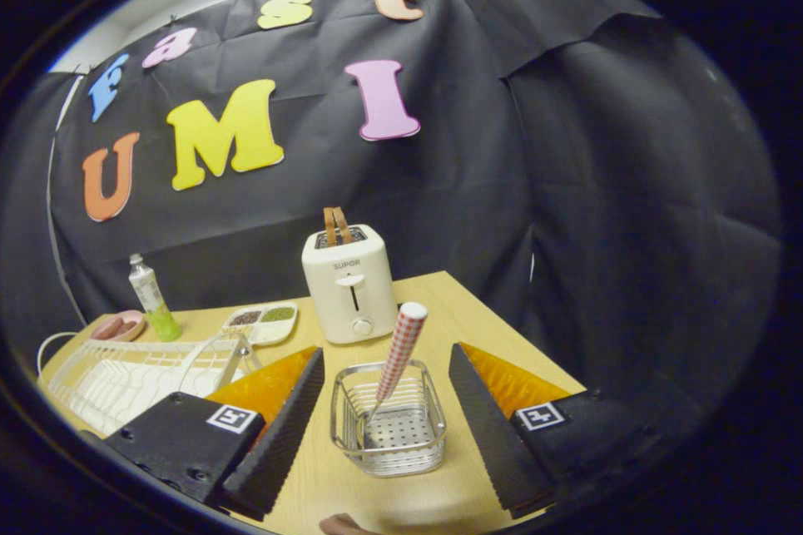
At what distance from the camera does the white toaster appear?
34.4 cm
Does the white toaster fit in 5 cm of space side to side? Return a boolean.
false
